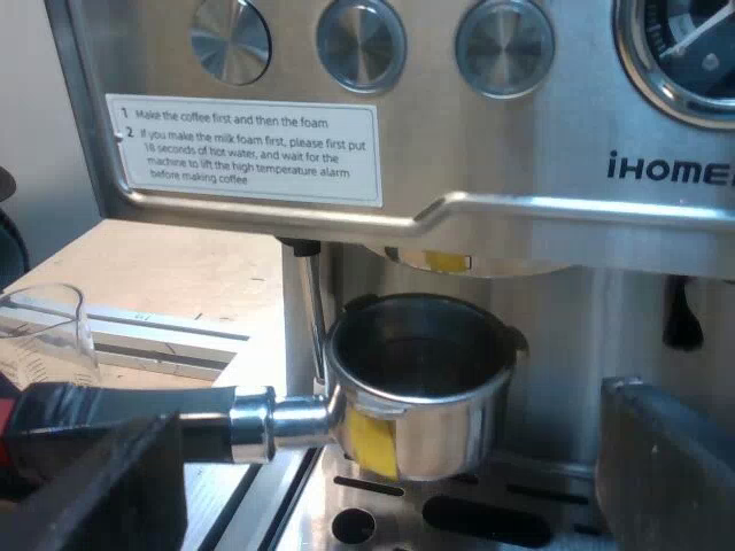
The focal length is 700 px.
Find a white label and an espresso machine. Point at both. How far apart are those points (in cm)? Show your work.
White label: at (247, 149), depth ≈ 17.1 cm
Espresso machine: at (551, 237), depth ≈ 16.1 cm
Difference across the image ≈ 7.5 cm
Depth difference = 17.1 - 16.1 = 1.0 cm
Total distance = √(difference across the image² + depth difference²) = √(7.5² + 1.0²) = 7.6 cm
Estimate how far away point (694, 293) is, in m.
0.217
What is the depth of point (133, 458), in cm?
8.6
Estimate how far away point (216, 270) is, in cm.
63.6
